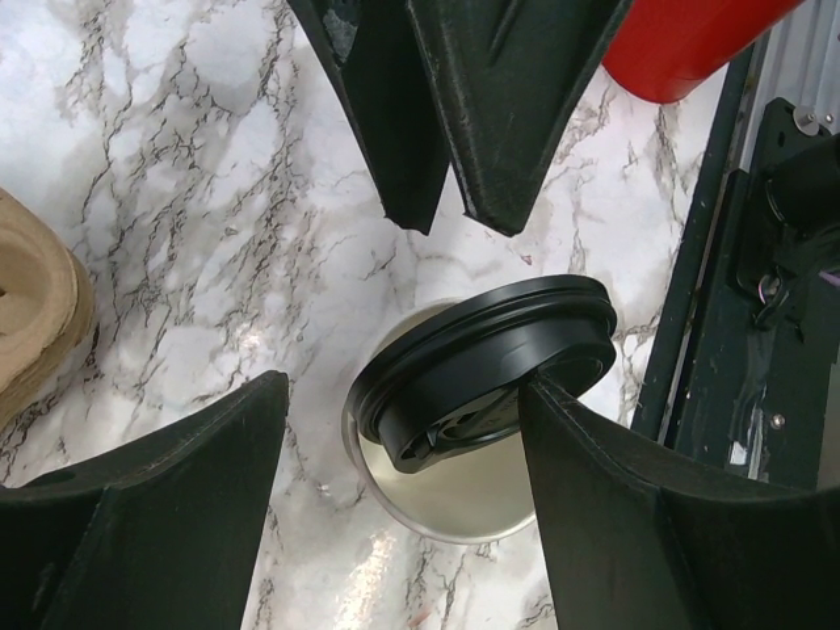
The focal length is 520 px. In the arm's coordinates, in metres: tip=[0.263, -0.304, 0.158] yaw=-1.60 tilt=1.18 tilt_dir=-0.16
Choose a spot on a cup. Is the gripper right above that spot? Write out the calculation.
Cup: at (446, 509)
Where the gripper would land: (401, 386)
Gap right in the image ≈ 0.027 m
Gap up in the image ≈ -0.037 m
Image right, in the arm's axes = (cos(yaw), sin(yaw)) = (cos(-1.60), sin(-1.60)) = (-0.029, -1.000)
Image up, in the arm's axes = (-sin(yaw), cos(yaw)) = (1.000, -0.029)
Move = gap right · image right + gap up · image up = 0.027 · (-0.029, -1.000) + (-0.037) · (1.000, -0.029) = (-0.038, -0.026) m
Goal = tip + move = (0.263, -0.304) + (-0.038, -0.026) = (0.225, -0.330) m
Length of the move = √((-0.038)² + (-0.026)²) = 0.046 m
Lined up (within 0.02 m)? 0.046 ≥ 0.02, so no
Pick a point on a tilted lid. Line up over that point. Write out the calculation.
Tilted lid: at (479, 368)
Where the gripper would land: (401, 386)
Gap right in the image ≈ 0.014 m
Gap up in the image ≈ 0.001 m
Image right, in the arm's axes = (cos(yaw), sin(yaw)) = (cos(-1.60), sin(-1.60)) = (-0.029, -1.000)
Image up, in the arm's axes = (-sin(yaw), cos(yaw)) = (1.000, -0.029)
Move = gap right · image right + gap up · image up = 0.014 · (-0.029, -1.000) + 0.001 · (1.000, -0.029) = (0.001, -0.014) m
Goal = tip + move = (0.263, -0.304) + (0.001, -0.014) = (0.264, -0.318) m
Length of the move = √(0.001² + (-0.014)²) = 0.014 m
Lined up already (within 0.02 m)? 0.014 < 0.02, so yes
